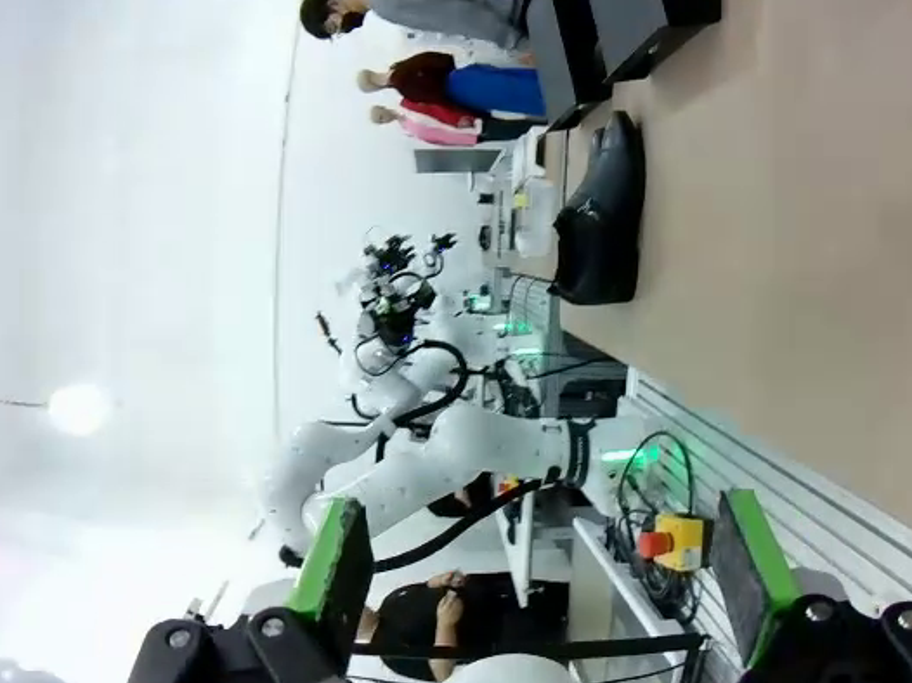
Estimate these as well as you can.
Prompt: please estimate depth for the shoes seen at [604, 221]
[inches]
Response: 31.7 inches

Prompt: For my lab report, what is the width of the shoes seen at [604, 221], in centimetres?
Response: 10.3 centimetres

